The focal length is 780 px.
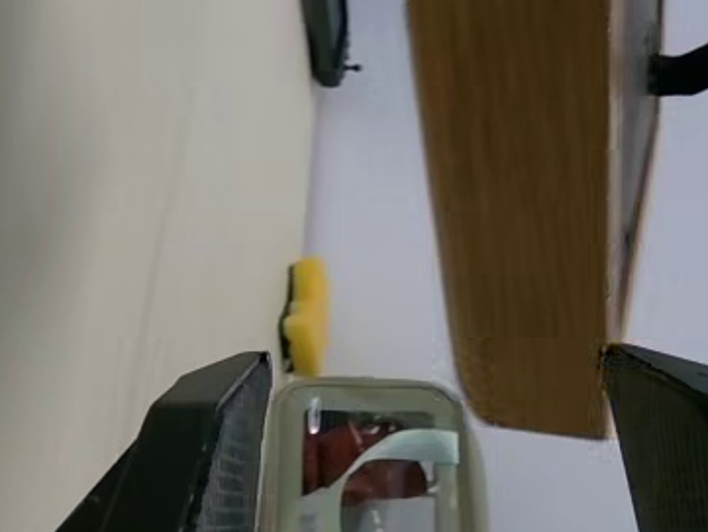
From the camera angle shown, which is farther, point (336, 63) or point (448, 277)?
point (336, 63)

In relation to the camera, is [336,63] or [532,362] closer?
[532,362]

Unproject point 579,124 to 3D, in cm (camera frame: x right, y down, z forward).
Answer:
(2.9, -1.8, 10.1)

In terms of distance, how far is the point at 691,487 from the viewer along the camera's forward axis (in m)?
0.07

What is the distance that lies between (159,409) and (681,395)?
5.3 centimetres

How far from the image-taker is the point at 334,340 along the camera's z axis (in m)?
0.68

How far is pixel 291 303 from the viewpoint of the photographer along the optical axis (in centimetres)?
60.1

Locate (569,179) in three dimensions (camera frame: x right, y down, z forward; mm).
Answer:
(29, -12, 105)

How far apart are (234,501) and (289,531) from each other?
1.382ft

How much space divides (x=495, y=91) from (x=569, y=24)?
0.01 m

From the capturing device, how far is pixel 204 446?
72 mm

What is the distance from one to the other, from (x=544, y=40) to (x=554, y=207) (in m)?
0.02

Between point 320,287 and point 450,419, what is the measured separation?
142 mm

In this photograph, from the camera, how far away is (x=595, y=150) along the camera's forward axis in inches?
4.01

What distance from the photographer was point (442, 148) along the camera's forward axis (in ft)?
0.34

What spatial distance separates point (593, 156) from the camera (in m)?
0.10

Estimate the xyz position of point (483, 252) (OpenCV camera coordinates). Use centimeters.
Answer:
(1.9, -0.2, 11.3)

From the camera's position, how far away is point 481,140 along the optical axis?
0.340 feet

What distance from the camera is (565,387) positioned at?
125 mm
